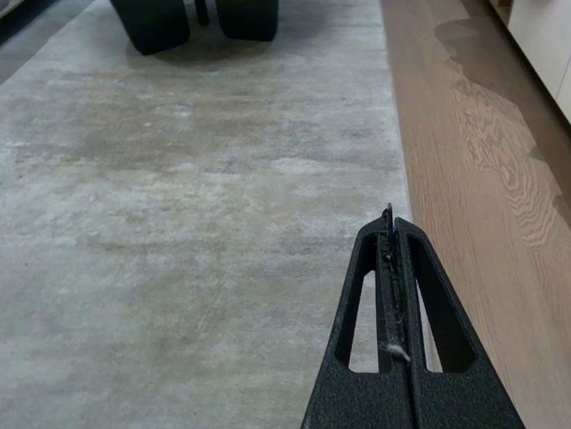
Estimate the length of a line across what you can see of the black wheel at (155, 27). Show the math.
Actual span ≈ 24.5 cm
Endpoints: (124, 27), (188, 27)
Span in pixels = 188 − 124 = 64 px
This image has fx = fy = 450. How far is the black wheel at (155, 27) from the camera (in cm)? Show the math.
Distance = focal length × actual span / span in pixels = 450 × 24.5 / 64 = 172.3 cm
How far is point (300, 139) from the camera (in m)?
1.38
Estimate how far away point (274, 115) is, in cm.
146.7
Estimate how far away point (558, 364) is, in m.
0.87
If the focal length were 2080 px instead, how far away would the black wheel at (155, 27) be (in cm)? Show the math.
Distance = focal length × actual span / span in pixels = 2080 × 24.5 / 64 = 796.2 cm
